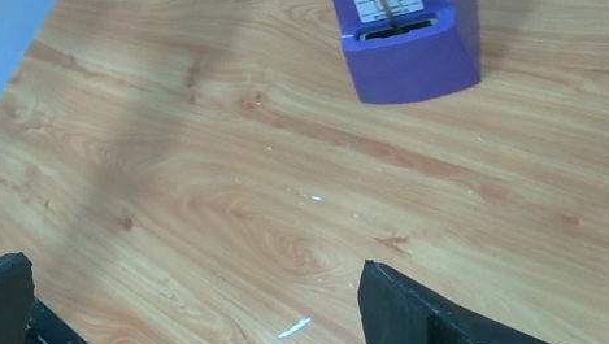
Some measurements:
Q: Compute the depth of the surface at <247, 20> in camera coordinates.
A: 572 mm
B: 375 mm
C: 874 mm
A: A
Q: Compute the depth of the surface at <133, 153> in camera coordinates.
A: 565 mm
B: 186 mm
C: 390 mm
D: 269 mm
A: A
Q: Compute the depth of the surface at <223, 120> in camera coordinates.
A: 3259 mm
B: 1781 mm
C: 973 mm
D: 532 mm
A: D
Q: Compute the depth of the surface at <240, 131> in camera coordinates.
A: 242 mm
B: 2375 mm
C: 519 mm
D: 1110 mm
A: C
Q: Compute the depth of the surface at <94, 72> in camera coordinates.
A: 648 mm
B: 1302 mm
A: A
